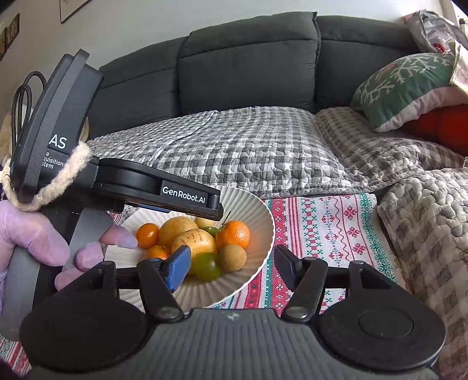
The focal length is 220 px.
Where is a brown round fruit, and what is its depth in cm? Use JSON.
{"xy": [232, 257], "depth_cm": 20.0}
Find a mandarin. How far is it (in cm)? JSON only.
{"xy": [233, 234], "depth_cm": 22.5}
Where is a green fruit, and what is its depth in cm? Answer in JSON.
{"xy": [207, 267], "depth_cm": 20.6}
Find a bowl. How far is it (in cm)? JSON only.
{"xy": [264, 234], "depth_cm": 23.2}
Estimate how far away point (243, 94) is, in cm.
74.8
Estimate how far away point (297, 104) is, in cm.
71.8
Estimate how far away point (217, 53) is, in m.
0.73
